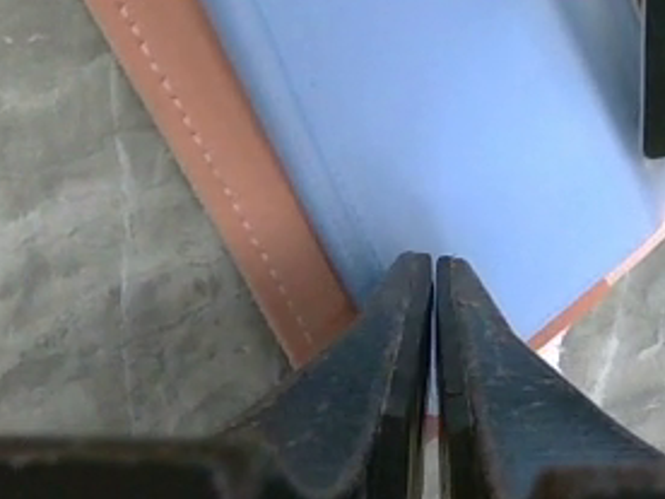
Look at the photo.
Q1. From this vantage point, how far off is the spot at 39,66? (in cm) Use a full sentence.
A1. The spot at 39,66 appears at a camera distance of 13.7 cm.

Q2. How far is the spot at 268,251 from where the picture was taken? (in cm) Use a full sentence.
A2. The camera is separated from the spot at 268,251 by 14.7 cm.

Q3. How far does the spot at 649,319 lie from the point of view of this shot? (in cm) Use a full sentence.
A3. The scene depth at the spot at 649,319 is 18.9 cm.

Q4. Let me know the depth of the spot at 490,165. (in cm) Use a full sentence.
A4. Along the camera's viewing axis, the spot at 490,165 is 15.6 cm out.

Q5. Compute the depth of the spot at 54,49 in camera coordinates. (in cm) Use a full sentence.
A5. The spot at 54,49 lies at roughly 13.7 cm from the camera.

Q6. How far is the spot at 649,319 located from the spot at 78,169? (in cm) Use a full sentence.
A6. distance from the spot at 649,319 to the spot at 78,169 is roughly 11.5 cm

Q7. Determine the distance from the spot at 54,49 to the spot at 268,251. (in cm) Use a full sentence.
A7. As the crow flies, the spot at 54,49 to the spot at 268,251 is 4.3 cm.

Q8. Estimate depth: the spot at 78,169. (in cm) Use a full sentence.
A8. From where the picture was taken, the spot at 78,169 is about 14.1 cm away.

